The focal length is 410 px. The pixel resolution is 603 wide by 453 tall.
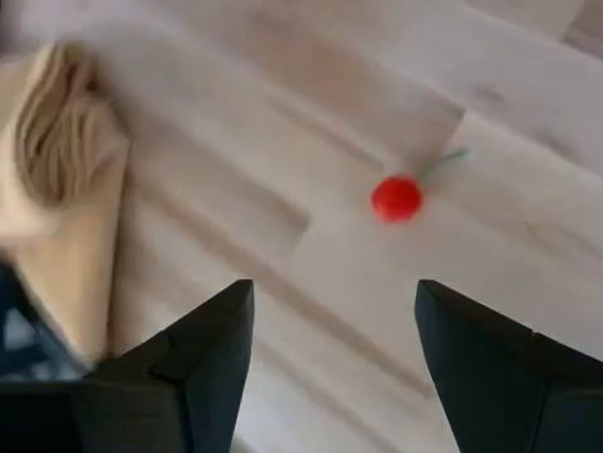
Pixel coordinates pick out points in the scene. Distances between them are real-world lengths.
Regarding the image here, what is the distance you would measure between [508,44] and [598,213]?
3.52 inches

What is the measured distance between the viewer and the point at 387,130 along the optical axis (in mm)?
219

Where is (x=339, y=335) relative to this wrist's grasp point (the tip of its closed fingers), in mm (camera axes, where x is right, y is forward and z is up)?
(11, 130, -44)

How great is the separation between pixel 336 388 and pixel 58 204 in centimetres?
20.6

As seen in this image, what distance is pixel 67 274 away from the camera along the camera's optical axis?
290mm

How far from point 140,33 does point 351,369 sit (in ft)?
0.85

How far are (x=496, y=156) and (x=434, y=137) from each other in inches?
1.25

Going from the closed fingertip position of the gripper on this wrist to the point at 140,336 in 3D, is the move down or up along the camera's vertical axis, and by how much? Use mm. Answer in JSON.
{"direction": "down", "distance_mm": 62}

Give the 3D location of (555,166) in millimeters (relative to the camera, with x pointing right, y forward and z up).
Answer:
(120, 189, 28)

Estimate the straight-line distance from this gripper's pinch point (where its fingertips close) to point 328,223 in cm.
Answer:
12.9

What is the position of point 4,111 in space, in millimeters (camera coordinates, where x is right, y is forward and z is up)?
(-186, 255, 72)

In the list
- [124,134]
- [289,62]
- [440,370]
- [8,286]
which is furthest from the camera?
[8,286]

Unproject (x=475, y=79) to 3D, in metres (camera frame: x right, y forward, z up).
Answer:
(0.086, 0.200, 0.072)

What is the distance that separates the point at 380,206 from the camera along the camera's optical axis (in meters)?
0.21

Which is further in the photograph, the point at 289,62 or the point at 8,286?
the point at 8,286

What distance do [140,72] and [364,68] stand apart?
0.16 metres

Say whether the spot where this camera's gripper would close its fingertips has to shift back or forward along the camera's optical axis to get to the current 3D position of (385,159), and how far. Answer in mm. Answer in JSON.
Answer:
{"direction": "forward", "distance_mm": 111}

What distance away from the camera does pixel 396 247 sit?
8.74 inches

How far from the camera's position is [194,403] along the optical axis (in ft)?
0.21

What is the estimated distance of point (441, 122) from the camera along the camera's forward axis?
0.680 ft

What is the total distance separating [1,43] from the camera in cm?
33.4

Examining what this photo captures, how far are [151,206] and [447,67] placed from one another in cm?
20.9

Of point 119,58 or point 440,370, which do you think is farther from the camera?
point 119,58

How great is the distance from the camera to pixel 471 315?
0.08 meters

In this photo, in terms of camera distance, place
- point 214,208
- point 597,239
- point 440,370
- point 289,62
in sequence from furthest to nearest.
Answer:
point 214,208
point 289,62
point 597,239
point 440,370

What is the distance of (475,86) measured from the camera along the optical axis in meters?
0.20

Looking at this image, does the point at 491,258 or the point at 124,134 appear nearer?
the point at 491,258
